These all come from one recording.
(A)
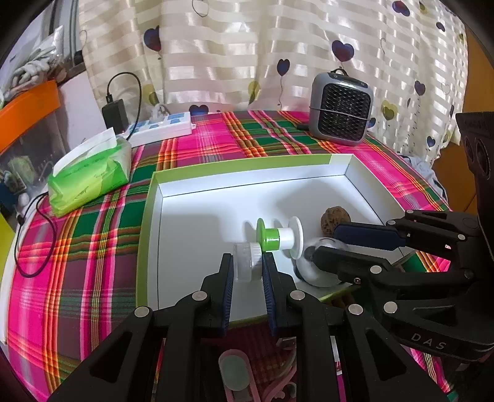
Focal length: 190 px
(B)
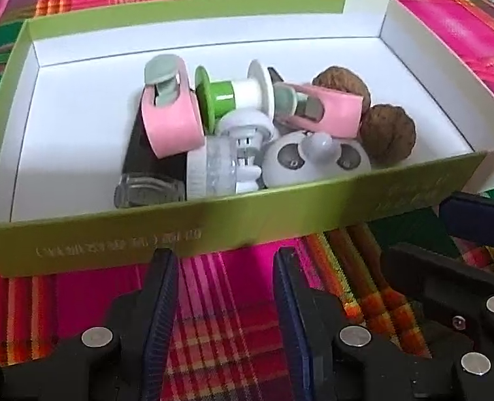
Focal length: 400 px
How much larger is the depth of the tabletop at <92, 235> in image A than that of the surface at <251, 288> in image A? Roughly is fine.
2 centimetres.

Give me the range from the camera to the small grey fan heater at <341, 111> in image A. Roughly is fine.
About 27 centimetres from the camera.

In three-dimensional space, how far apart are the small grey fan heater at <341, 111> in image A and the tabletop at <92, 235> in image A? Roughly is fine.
approx 41 centimetres

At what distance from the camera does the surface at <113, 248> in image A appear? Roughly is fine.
It's 15 centimetres away.

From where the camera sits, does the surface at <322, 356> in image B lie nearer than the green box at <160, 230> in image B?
Yes

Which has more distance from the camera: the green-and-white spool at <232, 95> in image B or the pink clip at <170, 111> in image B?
The green-and-white spool sits farther back.

